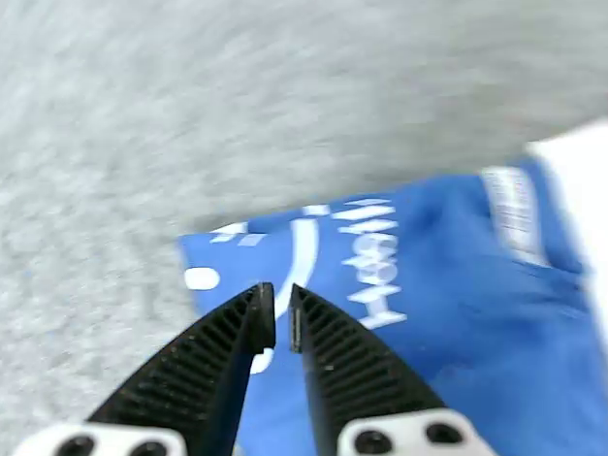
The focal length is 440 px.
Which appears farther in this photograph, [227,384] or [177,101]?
[177,101]

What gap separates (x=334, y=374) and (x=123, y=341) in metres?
0.148

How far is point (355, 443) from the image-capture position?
73mm

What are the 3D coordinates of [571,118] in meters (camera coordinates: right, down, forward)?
(0.125, -0.051, 0.211)

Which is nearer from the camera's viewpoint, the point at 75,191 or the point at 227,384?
the point at 227,384

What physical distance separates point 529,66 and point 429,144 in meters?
0.058

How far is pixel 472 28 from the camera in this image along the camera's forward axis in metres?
0.202

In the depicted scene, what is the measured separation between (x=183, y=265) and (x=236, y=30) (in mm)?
108

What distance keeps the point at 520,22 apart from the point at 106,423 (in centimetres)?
22.4

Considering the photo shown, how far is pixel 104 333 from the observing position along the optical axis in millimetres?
206

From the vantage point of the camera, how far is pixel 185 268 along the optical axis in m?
0.204

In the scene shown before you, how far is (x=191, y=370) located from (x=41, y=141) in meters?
0.155

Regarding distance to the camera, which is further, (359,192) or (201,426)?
(359,192)

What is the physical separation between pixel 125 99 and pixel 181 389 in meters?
0.151

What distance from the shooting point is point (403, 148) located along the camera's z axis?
0.205 meters

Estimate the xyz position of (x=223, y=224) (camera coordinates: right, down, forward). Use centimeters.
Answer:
(-3.7, -0.2, 20.3)

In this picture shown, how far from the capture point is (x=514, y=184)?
19.0cm

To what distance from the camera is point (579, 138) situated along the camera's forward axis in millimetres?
185

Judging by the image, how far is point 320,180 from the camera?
8.03 inches

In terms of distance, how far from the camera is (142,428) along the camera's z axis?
0.077 m

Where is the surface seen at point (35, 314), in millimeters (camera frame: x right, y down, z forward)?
(-125, 40, 203)
